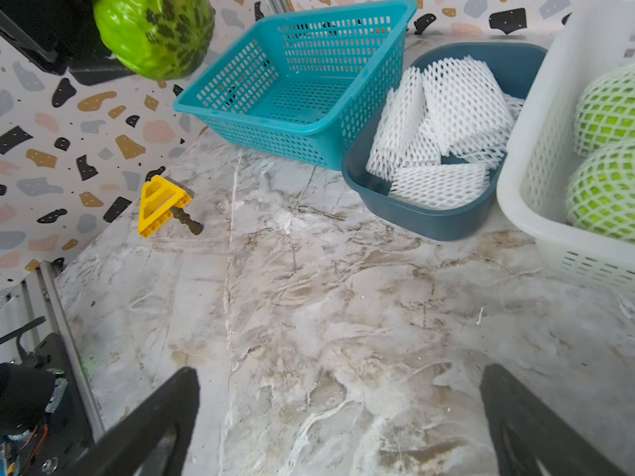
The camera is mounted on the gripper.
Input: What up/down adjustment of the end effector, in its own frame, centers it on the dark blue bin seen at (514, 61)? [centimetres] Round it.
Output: 8 centimetres up
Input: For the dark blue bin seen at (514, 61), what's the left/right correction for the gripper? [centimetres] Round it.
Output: 20 centimetres to the right
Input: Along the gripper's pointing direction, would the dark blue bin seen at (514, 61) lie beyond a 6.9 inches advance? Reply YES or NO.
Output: YES
